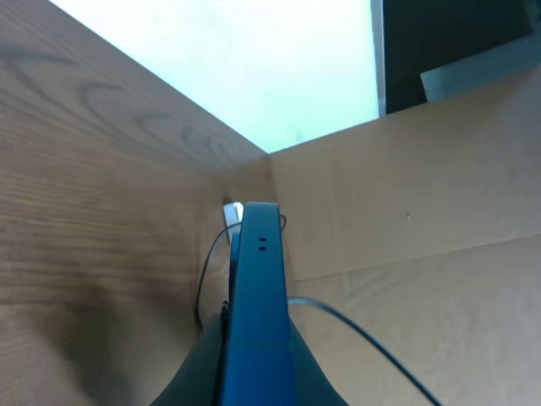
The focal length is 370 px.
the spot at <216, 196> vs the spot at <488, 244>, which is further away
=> the spot at <488, 244>
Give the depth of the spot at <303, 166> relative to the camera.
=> 113.8 centimetres
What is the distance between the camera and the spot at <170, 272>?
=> 51.1 centimetres
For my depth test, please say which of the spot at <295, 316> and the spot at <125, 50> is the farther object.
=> the spot at <295, 316>
